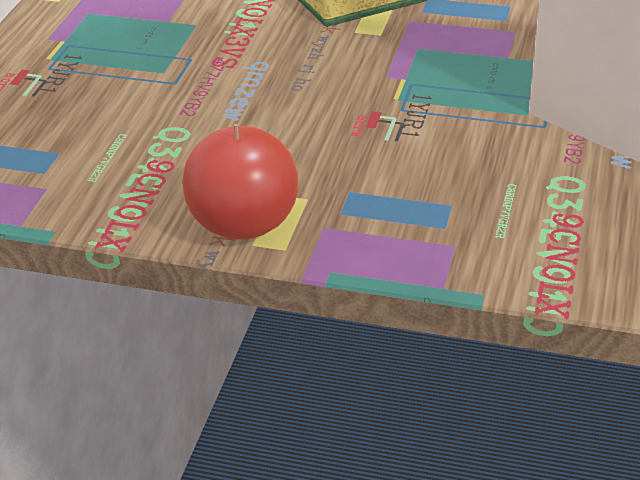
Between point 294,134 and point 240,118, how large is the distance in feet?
0.157

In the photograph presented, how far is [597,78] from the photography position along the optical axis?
88.3 centimetres

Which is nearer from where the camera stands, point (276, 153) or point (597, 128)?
point (276, 153)

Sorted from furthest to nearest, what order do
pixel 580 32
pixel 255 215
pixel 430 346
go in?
pixel 430 346
pixel 580 32
pixel 255 215

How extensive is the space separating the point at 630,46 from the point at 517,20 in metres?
0.221

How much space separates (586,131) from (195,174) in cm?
30.1

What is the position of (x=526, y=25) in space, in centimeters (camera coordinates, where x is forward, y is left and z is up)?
(105.2, -17.5, 18.1)

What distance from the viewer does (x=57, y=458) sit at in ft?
4.385

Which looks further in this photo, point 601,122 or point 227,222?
point 601,122

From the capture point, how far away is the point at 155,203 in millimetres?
870

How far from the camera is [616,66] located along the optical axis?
86.7 cm

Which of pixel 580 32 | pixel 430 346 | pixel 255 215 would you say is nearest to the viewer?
pixel 255 215

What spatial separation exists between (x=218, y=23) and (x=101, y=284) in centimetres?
42.7

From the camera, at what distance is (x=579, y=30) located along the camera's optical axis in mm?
874

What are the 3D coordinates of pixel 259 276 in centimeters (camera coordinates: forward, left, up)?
(80.8, 3.9, -2.4)

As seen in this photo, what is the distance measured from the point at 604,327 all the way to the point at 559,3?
0.814 ft

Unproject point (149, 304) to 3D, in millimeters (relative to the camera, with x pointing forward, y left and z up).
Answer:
(1551, 212, -80)

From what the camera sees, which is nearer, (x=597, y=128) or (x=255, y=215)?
(x=255, y=215)

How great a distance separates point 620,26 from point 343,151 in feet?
0.703

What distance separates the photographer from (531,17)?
1.063 metres

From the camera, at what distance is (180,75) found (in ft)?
3.293

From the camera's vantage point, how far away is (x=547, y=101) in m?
0.927

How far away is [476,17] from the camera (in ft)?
3.496
